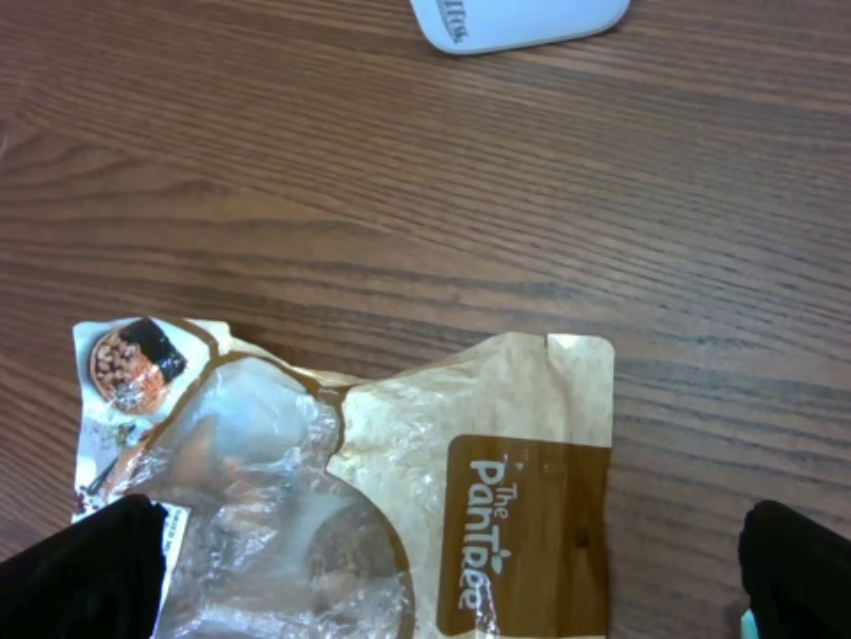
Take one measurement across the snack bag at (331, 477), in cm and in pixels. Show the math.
Actual size ≈ 21.8 cm
Opposite edges: (77, 477), (603, 477)
Size in pixels = 603 - 77 = 526 px
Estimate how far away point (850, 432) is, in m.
0.210
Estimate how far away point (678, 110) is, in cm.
24.1
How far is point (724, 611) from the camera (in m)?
0.211
